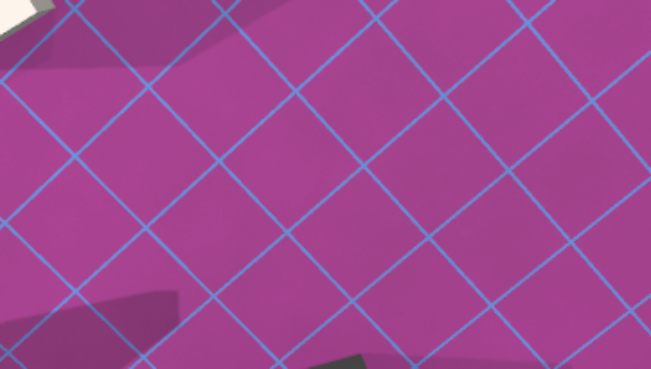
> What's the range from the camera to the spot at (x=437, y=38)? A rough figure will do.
Approx. 247 mm
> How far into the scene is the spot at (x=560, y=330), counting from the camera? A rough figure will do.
Approx. 275 mm
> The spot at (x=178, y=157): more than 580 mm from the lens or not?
No
